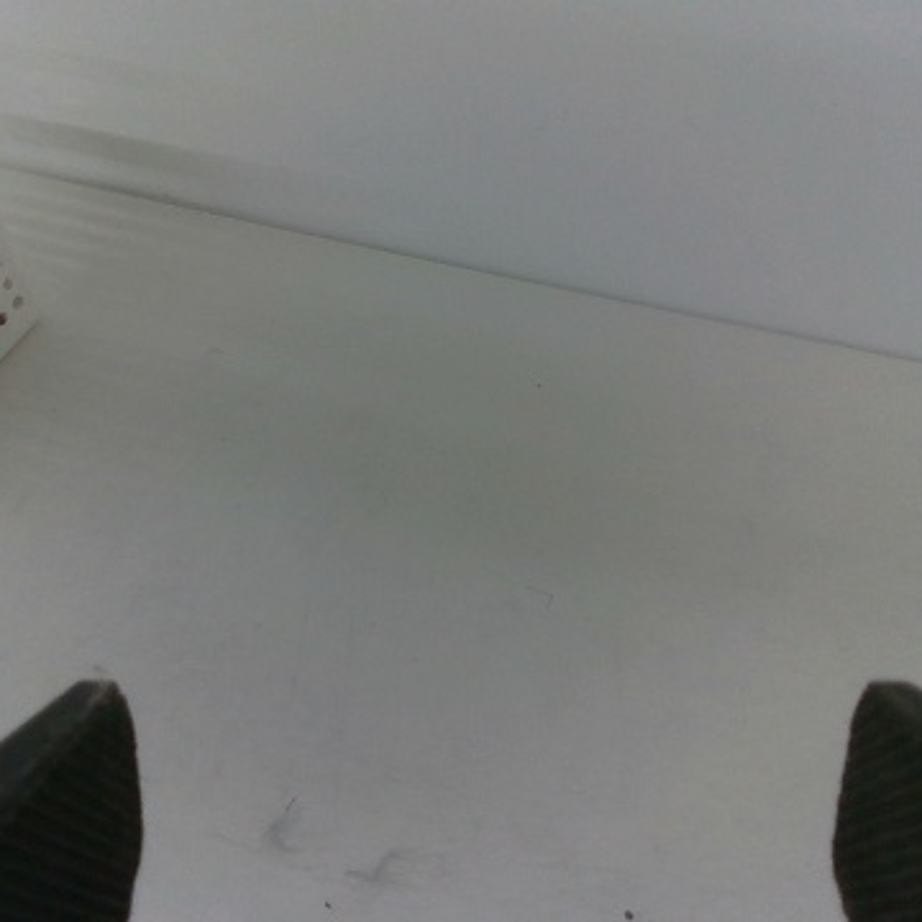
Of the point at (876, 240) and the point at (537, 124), the point at (537, 124) is higher.
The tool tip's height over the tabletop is 37.5 centimetres.
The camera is 48.6 centimetres above the tabletop.
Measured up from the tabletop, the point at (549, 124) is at 11.4 centimetres.
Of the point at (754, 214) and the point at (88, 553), the point at (88, 553) is lower.
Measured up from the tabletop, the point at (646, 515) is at 0.0 centimetres.
